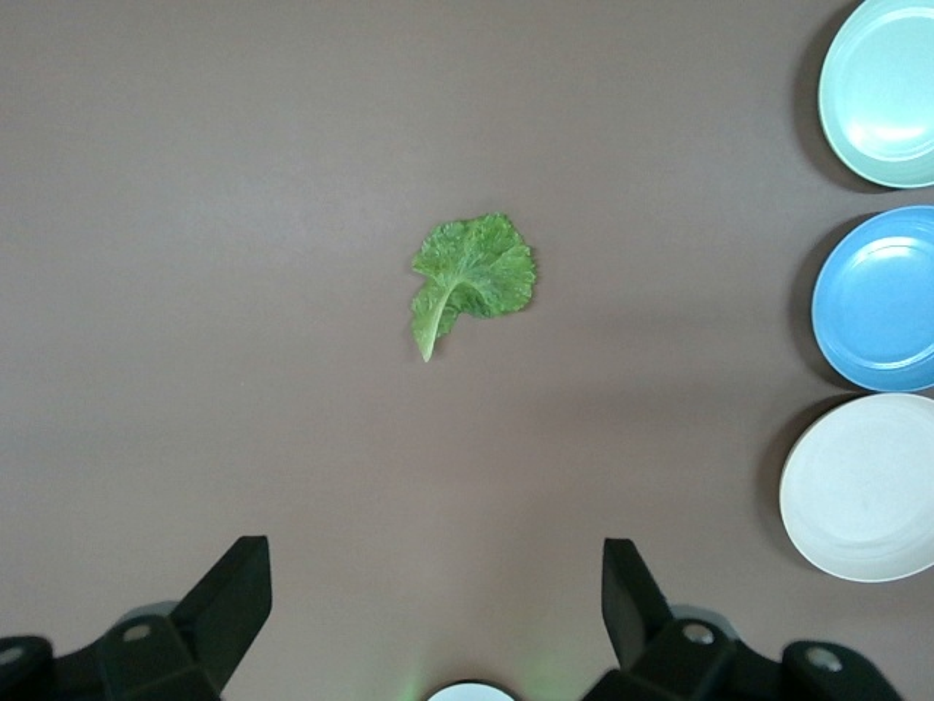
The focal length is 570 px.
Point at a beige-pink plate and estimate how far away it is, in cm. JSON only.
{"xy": [860, 489], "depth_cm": 64.8}
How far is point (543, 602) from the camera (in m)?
0.693
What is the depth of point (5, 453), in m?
0.676
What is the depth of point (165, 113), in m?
0.601
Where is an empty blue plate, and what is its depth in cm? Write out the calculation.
Position in the image: (880, 301)
Edges: (871, 218), (871, 390)
Apparent size = 390 - 218 = 172 px
Real size ≈ 18.7 cm
Distance from the camera = focal length × real size / apparent size = 570 × 18.7 / 172 = 62.0 cm
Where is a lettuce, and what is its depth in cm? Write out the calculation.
Position in the image: (475, 279)
Edges: (412, 304), (525, 242)
Apparent size = √((525 - 412)² + (304 - 242)²) = 129 px
Real size ≈ 14.0 cm
Distance from the camera = focal length × real size / apparent size = 570 × 14.0 / 129 = 61.9 cm
